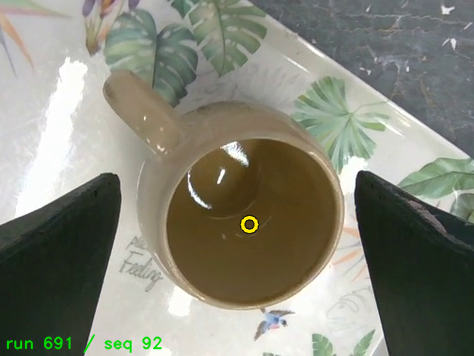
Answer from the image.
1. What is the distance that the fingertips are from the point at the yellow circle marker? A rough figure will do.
roughly 0.09 m
